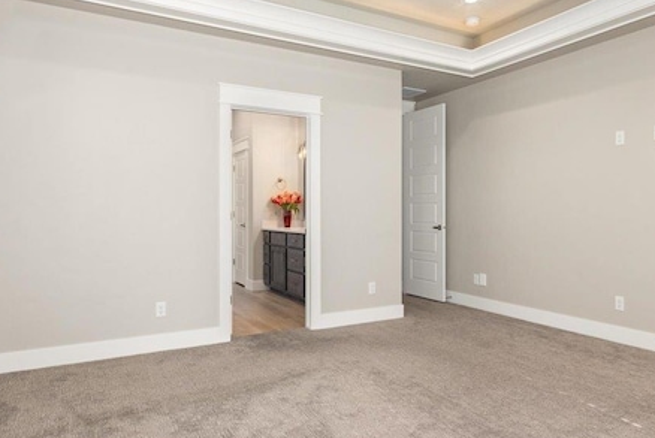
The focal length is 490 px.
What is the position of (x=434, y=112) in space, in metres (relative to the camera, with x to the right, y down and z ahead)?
(1.29, -1.28, 5.81)

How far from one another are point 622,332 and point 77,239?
4423 millimetres

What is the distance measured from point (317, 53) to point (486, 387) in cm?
320

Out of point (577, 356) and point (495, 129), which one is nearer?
point (577, 356)

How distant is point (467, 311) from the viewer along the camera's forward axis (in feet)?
17.6

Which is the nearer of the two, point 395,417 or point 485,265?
point 395,417

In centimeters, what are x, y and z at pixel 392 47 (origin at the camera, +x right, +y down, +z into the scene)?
(62, -161, 454)

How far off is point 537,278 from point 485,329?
2.64 feet

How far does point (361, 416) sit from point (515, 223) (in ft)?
10.4

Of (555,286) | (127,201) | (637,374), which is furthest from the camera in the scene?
(555,286)

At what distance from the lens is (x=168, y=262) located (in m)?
4.08

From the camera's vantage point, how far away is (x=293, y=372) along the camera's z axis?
346 centimetres

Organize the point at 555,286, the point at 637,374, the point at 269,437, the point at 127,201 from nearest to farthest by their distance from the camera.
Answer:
the point at 269,437 → the point at 637,374 → the point at 127,201 → the point at 555,286

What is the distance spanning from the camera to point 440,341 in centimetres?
420

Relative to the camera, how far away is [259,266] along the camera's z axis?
708cm

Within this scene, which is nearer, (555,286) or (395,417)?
(395,417)

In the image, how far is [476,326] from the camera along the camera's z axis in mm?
4703

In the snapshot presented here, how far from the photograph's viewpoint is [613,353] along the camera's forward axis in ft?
12.3

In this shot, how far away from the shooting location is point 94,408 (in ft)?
9.51

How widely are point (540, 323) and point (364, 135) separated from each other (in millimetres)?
2562

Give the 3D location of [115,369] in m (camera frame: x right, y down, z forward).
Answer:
(-1.45, 1.04, 3.58)

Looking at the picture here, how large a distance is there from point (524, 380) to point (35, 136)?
3.78m

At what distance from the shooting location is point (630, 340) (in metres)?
3.98
